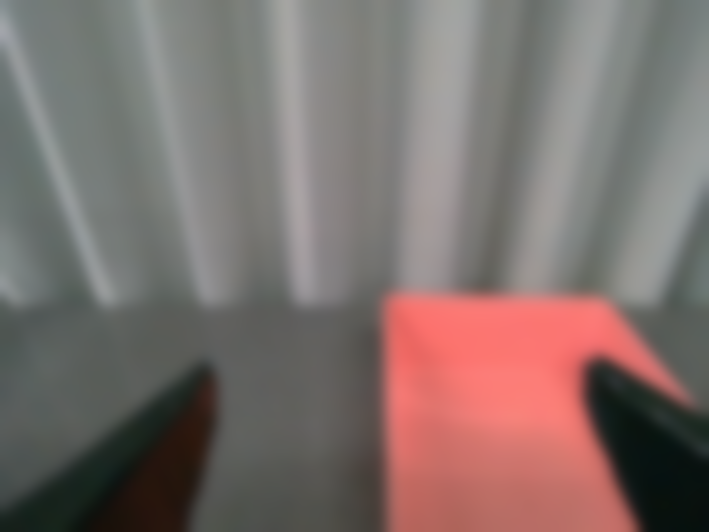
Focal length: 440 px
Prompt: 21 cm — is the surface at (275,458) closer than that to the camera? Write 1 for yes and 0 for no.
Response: 0

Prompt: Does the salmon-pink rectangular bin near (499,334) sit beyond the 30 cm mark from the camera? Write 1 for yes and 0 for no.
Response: 1

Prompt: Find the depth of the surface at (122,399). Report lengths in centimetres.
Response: Judging by eye, the surface at (122,399) is 50.9 cm from the camera.

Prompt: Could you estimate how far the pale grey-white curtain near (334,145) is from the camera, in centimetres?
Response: Relative to the camera, the pale grey-white curtain near (334,145) sits at a depth of 56.4 cm.

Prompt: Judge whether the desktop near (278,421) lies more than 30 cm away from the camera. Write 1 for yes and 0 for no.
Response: 1

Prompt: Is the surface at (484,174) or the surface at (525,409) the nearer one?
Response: Out of the surface at (484,174) and the surface at (525,409), closest to the camera is the surface at (525,409).

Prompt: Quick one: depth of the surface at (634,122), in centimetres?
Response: Along the camera's viewing axis, the surface at (634,122) is 55.4 cm out.

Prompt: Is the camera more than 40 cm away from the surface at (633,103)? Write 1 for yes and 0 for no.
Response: 1

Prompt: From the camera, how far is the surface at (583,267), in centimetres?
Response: From the lens, the surface at (583,267) is about 67.0 cm away.

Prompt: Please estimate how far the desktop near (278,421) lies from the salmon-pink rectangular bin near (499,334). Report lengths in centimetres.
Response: A straight line from the desktop near (278,421) to the salmon-pink rectangular bin near (499,334) would be 26.9 cm long.

